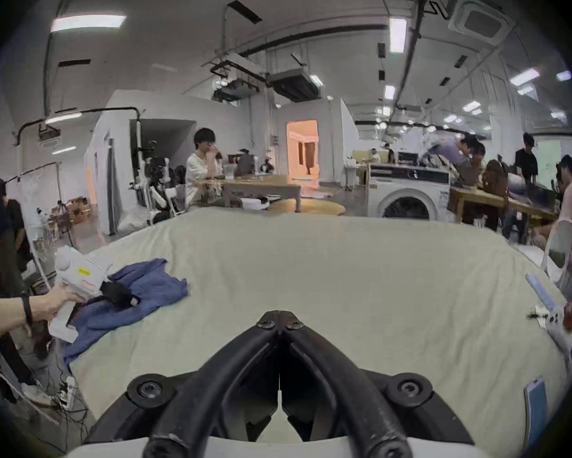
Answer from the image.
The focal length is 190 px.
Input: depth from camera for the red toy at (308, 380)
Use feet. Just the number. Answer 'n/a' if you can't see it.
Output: n/a
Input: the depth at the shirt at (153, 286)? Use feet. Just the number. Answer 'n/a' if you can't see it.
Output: 1.3
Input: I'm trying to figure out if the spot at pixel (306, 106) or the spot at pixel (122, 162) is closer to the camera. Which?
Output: spot at pixel (122, 162)
